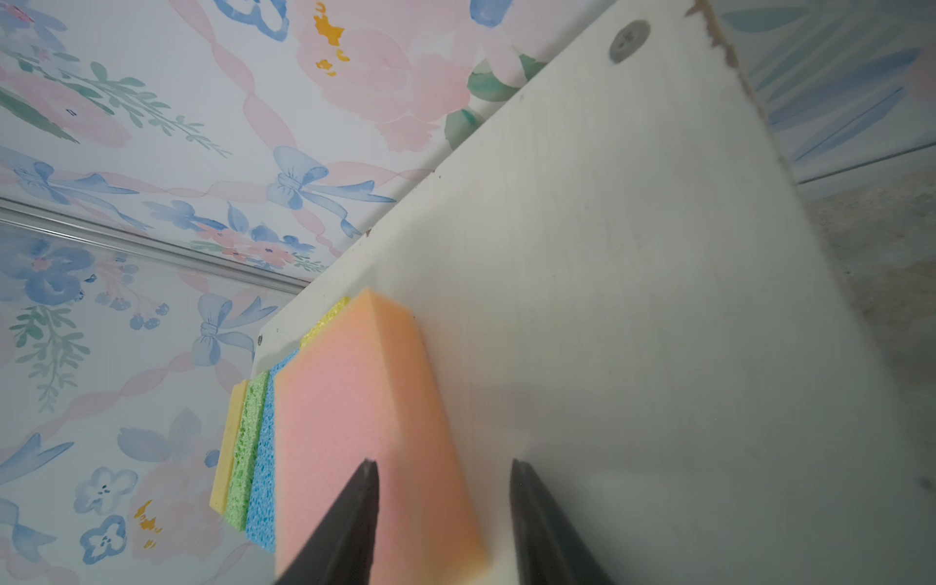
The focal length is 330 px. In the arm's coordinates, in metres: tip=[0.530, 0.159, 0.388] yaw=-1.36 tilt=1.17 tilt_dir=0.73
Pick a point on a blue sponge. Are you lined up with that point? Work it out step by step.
Blue sponge: pixel (261, 515)
Going straight down, the gripper lands at: (493, 478)
Gap right in the picture: about -0.209 m
Gap up in the picture: about -0.024 m
Picture right, in the arm's axes = (cos(yaw), sin(yaw)) = (cos(-1.36), sin(-1.36)) = (0.209, -0.978)
Picture up, in the arm's axes = (-sin(yaw), cos(yaw)) = (0.978, 0.209)
Move = gap right * picture right + gap up * picture up = -0.209 * (0.209, -0.978) + (-0.024) * (0.978, 0.209) = (-0.067, 0.199) m
Goal = tip + move = (0.530, 0.159) + (-0.067, 0.199) = (0.463, 0.358) m
Distance to move = sqrt((-0.067)^2 + 0.199^2) = 0.210 m
Lined up (within 0.02 m)? 0.210 >= 0.02, so no
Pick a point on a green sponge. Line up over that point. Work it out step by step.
Green sponge: pixel (248, 435)
Going straight down, the gripper lands at: (493, 478)
Gap right in the picture: about -0.268 m
Gap up in the picture: about 0.029 m
Picture right, in the arm's axes = (cos(yaw), sin(yaw)) = (cos(-1.36), sin(-1.36)) = (0.209, -0.978)
Picture up, in the arm's axes = (-sin(yaw), cos(yaw)) = (0.978, 0.209)
Move = gap right * picture right + gap up * picture up = -0.268 * (0.209, -0.978) + 0.029 * (0.978, 0.209) = (-0.028, 0.268) m
Goal = tip + move = (0.530, 0.159) + (-0.028, 0.268) = (0.502, 0.427) m
Distance to move = sqrt((-0.028)^2 + 0.268^2) = 0.269 m
Already lined up (within 0.02 m)? 0.269 >= 0.02, so no
